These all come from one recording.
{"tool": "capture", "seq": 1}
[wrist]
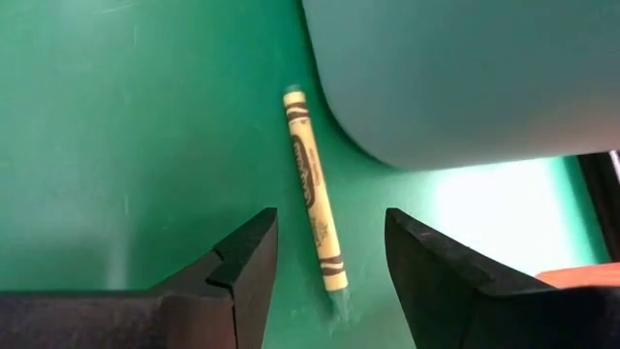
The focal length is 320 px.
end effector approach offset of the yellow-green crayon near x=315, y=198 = 12 mm
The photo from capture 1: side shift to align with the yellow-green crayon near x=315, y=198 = left: 8 mm
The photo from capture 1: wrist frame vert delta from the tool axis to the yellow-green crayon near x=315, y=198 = up: 5 mm
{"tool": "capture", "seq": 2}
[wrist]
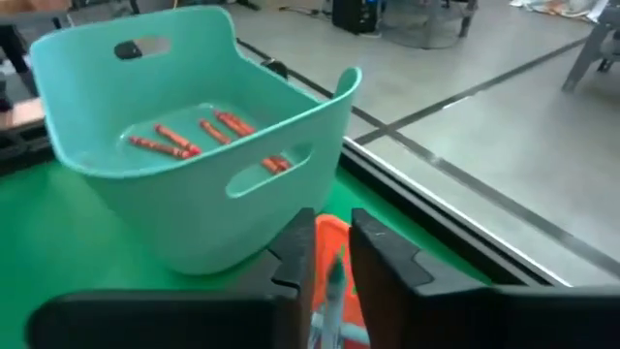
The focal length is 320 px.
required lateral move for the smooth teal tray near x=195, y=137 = left
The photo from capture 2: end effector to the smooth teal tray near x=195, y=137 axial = 259 mm
